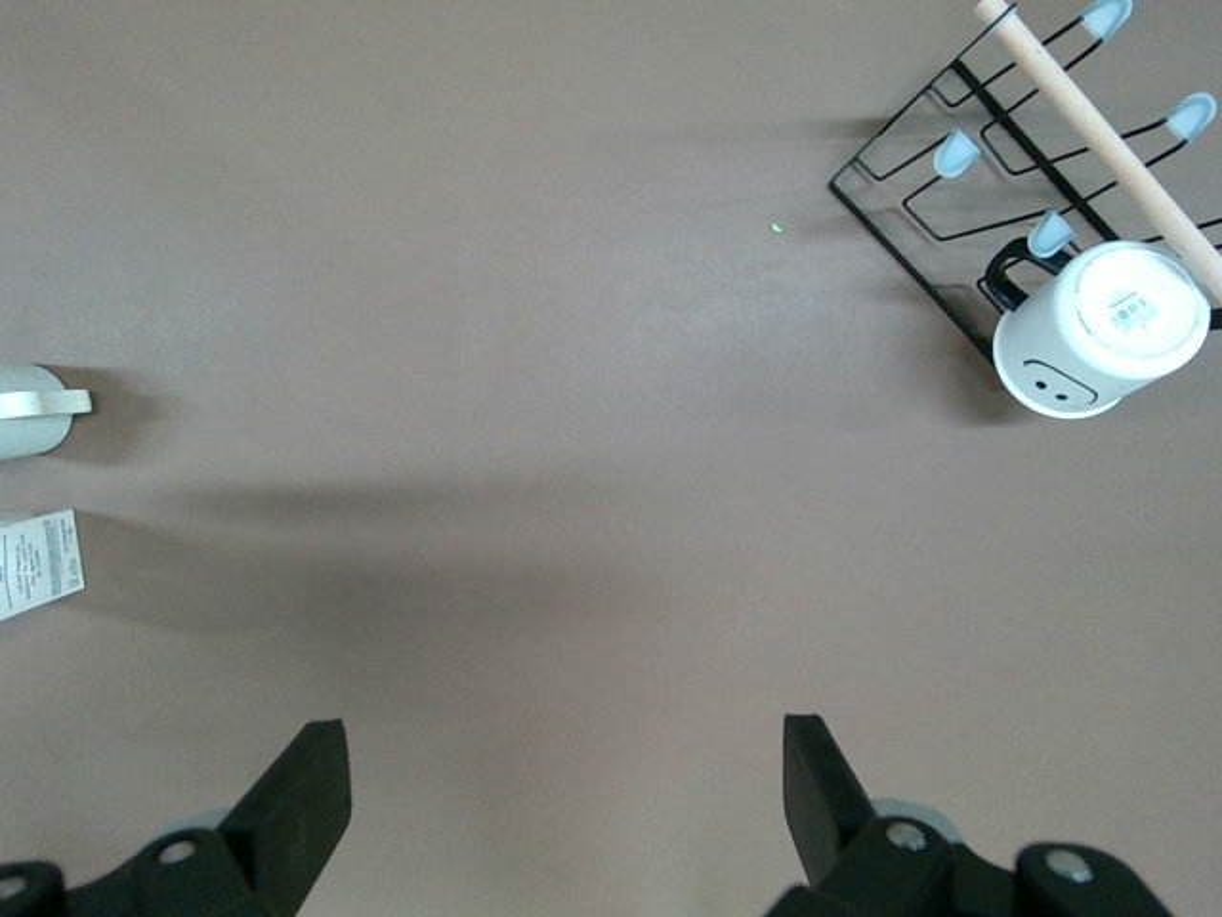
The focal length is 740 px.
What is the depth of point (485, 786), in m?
0.646
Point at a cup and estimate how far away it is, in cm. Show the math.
Position in the image: (41, 409)
Edge pixels: (45, 369), (45, 451)
Span in pixels = 451 - 369 = 82 px
Physical span ≈ 6.7 cm
Depth = focal length * physical span / span in pixels = 740 * 6.7 / 82 = 60.5 cm
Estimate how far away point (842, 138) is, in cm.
57.0
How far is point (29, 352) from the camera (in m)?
0.609
